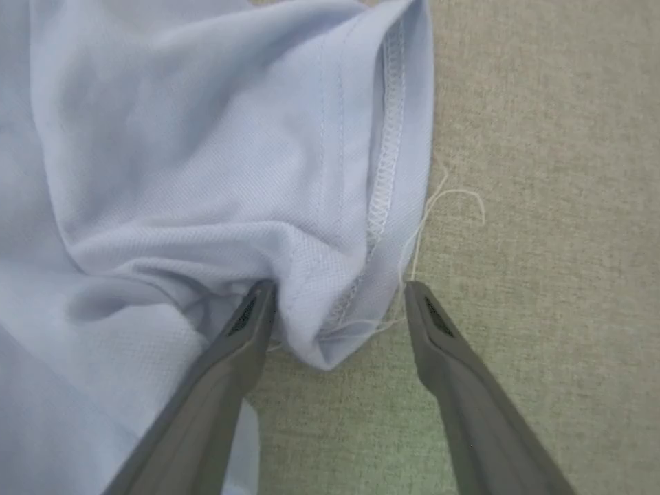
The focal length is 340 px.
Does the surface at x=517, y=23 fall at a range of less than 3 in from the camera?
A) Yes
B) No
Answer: B)
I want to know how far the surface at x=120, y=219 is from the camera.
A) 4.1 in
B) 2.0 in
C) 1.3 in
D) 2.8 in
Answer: A)
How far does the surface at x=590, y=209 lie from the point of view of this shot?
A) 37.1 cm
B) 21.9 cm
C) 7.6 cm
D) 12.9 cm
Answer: D)
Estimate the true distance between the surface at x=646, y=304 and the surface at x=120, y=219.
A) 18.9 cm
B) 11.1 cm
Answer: A)
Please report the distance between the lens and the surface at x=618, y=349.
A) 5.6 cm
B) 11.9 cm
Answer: B)
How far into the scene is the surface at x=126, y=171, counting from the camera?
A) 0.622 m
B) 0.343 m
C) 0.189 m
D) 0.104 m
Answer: D)
